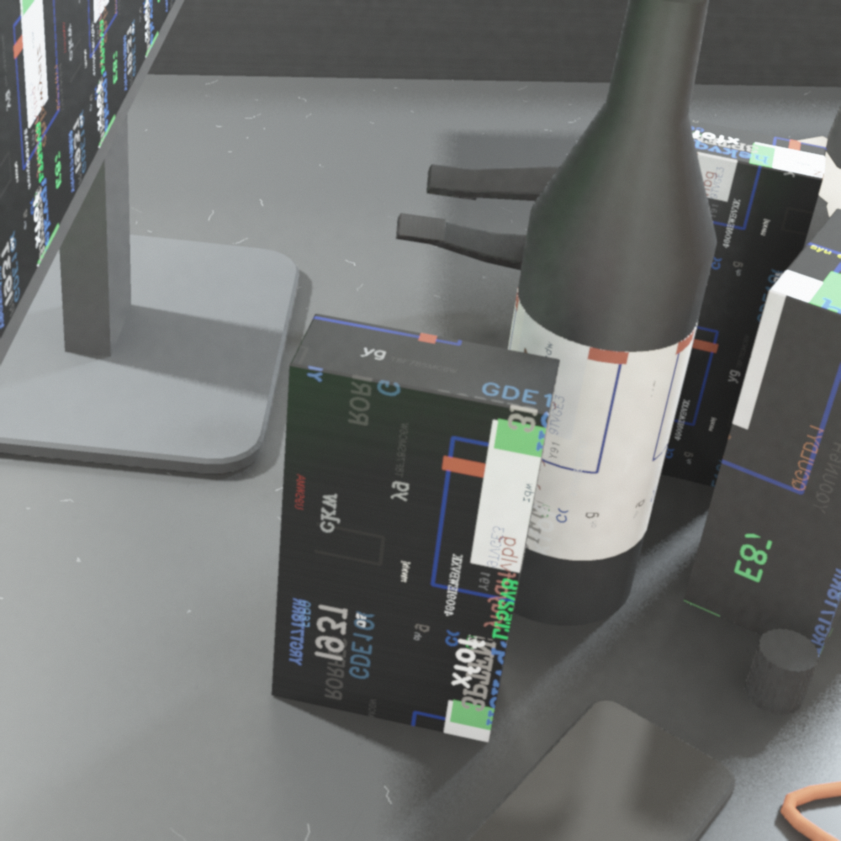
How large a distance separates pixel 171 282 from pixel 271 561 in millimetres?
242

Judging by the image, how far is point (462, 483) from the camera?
0.526m

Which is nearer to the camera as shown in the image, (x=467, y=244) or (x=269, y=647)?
(x=269, y=647)

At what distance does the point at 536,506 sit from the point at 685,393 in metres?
0.143

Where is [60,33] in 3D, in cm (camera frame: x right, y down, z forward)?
(-14.0, -15.1, 56.4)

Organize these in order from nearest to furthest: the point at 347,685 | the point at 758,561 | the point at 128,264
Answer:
the point at 347,685
the point at 758,561
the point at 128,264

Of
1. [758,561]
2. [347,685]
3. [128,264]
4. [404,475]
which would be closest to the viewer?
[404,475]

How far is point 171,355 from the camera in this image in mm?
791

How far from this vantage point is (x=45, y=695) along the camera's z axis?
1.960 ft

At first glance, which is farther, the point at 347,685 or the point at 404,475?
the point at 347,685

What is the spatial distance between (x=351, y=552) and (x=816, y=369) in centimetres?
20.4

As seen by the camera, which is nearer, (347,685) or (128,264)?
(347,685)

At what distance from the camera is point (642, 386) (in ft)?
1.927

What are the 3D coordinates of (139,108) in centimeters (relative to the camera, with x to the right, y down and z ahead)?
(-20.8, -23.1, 106.7)

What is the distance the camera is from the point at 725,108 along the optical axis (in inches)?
46.30

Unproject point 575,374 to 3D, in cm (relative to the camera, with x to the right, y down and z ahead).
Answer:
(6.3, -1.9, 58.4)

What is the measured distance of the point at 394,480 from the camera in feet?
1.744

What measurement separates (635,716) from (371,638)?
0.395 feet

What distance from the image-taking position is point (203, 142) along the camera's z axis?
103.1 cm

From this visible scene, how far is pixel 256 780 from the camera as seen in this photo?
573mm

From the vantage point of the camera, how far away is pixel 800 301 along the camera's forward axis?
0.580 metres

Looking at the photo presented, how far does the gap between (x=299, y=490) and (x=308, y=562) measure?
0.035 metres

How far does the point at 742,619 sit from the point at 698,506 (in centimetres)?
8.8
